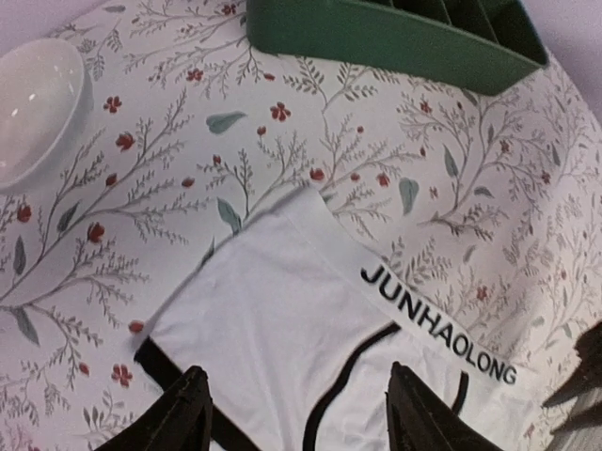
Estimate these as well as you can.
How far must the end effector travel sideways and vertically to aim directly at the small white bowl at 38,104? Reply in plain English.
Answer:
20.8 cm left and 9.1 cm up in the end effector's frame.
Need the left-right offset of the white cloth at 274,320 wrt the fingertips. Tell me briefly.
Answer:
Close to 1.8 cm left.
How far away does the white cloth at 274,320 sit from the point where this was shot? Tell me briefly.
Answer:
21.6 cm, roughly.
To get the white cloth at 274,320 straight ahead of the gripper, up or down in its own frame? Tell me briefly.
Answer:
Move the gripper down.
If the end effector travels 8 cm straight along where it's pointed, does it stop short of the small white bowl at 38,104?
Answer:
Yep.
